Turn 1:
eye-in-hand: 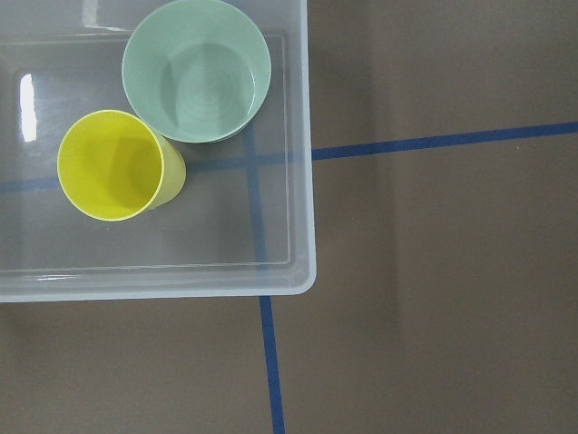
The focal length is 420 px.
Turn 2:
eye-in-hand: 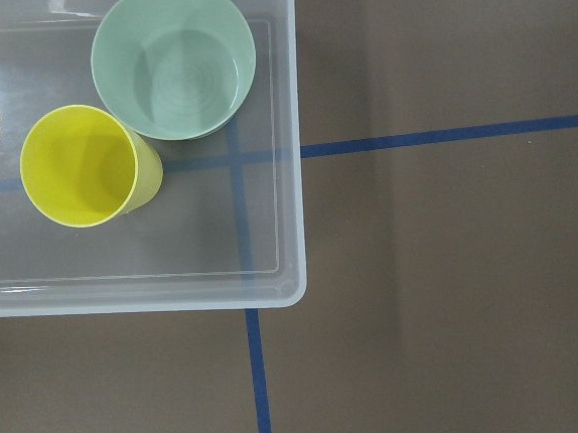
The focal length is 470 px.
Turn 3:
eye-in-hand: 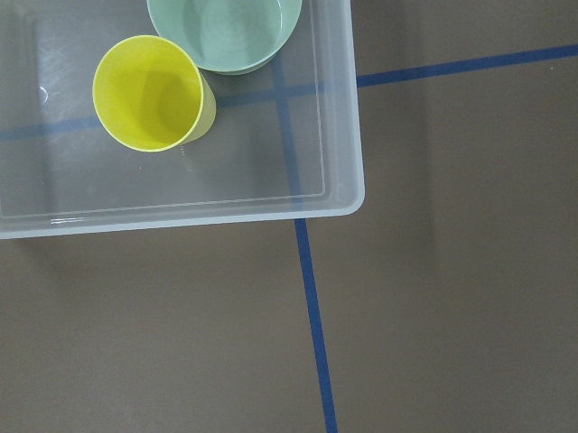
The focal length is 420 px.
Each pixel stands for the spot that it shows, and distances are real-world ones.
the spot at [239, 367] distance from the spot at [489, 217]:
26.2 centimeters
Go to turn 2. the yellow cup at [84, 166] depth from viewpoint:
35.7 centimeters
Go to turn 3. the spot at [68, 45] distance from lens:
36.5 centimeters
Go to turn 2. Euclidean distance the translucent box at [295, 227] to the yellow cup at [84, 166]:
18.1 centimeters
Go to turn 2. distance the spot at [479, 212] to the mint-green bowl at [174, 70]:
27.4 centimeters
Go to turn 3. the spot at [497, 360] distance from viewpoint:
38.1 centimeters
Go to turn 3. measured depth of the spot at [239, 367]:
37.9 centimeters
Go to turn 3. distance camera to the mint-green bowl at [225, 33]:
36.5 centimeters
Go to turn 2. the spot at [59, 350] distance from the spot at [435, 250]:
31.2 centimeters
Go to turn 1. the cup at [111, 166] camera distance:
35.5 centimeters
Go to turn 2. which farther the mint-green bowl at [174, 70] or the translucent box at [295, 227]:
the mint-green bowl
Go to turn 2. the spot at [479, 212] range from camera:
38.4 centimeters
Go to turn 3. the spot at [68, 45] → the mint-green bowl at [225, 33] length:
13.8 centimeters
